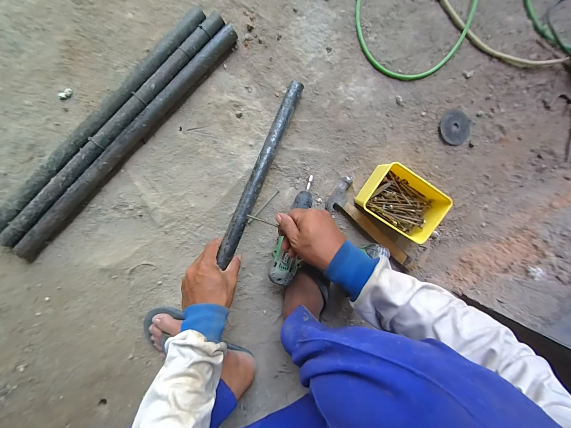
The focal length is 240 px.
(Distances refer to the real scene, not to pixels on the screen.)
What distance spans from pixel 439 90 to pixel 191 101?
53.7 centimetres

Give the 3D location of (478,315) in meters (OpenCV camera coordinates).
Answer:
(0.237, 0.124, 0.299)

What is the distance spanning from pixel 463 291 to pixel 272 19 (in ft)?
2.25

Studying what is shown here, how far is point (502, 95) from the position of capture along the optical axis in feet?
1.82

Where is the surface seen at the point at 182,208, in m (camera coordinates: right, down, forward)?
(-0.218, -0.012, 0.513)

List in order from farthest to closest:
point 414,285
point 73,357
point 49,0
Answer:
point 73,357
point 49,0
point 414,285

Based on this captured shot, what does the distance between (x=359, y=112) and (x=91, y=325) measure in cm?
73.0

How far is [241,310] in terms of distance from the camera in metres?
0.55

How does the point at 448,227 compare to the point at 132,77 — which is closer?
the point at 132,77

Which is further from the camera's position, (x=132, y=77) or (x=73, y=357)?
(x=73, y=357)

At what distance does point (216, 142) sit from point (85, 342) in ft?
1.66

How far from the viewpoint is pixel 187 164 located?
0.51 meters

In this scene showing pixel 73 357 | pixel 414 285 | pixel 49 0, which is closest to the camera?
pixel 414 285

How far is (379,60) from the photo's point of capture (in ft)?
1.74

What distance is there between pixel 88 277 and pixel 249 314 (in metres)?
0.34

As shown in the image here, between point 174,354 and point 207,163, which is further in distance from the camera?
point 207,163

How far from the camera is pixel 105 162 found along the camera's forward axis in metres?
0.47

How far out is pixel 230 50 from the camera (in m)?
0.50

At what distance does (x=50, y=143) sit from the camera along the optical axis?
0.48 m

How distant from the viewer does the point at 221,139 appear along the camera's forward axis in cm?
51.8

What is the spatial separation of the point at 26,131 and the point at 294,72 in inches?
21.11

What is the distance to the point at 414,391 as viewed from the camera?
0.18 meters

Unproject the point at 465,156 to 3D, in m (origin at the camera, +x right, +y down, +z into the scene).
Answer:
(0.407, -0.130, 0.551)
